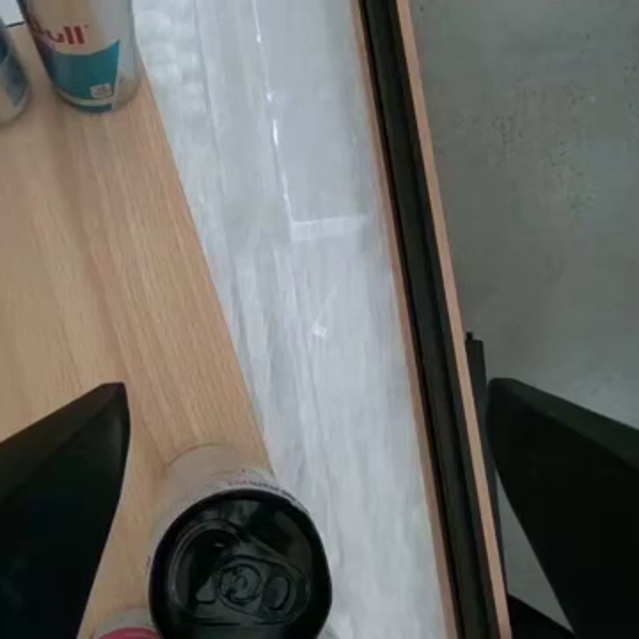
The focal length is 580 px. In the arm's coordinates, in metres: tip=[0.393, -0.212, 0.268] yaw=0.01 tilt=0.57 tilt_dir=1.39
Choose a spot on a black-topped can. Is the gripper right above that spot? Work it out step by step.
Black-topped can: at (236, 577)
Going straight down, the gripper lands at: (218, 429)
Gap right in the image ~ -0.005 m (measured parallel to the ground, though from here the point appears right of the landing spot)
Gap up in the image ~ -0.043 m
Image right, in the arm's axes = (cos(yaw), sin(yaw)) = (cos(0.01), sin(0.01)) = (1.000, 0.010)
Image up, in the arm's axes = (-sin(yaw), cos(yaw)) = (-0.010, 1.000)
Move = gap right * image right + gap up * image up = -0.005 * (1.000, 0.010) + (-0.043) * (-0.010, 1.000) = (-0.005, -0.043) m
New position = tip + move = (0.393, -0.212) + (-0.005, -0.043) = (0.388, -0.255) m
Length of the move = sqrt((-0.005)**2 + (-0.043)**2) = 0.043 m
Lined up (within 0.02 m)? 0.043 >= 0.02, so no
